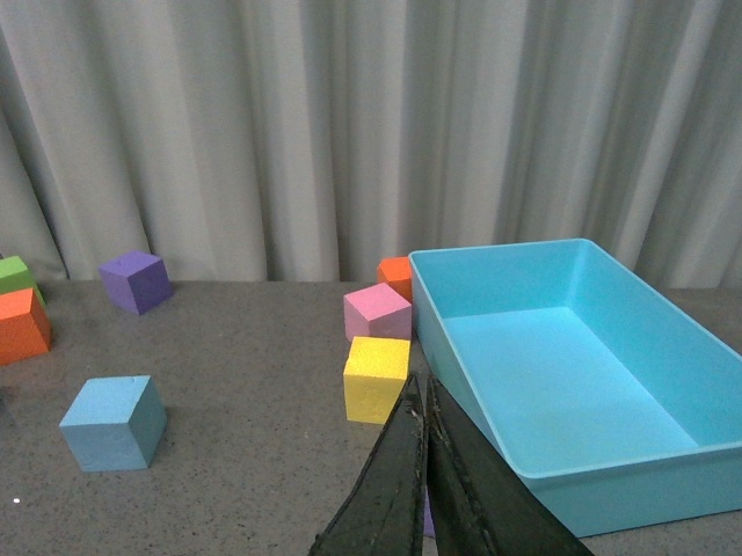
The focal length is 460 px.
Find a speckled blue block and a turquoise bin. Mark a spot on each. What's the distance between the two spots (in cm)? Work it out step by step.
Speckled blue block: at (111, 425), depth ≈ 38.0 cm
Turquoise bin: at (606, 396), depth ≈ 48.5 cm
Gap across the image ≈ 46.4 cm
Depth gap = 48.5 - 38.0 = 10.5 cm
Distance = sqrt(gap across the image^2 + depth gap^2) = sqrt(46.4^2 + 10.5^2) = 47.6 cm
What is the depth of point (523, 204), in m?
0.693
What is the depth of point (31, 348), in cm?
54.8
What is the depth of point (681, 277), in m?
0.690
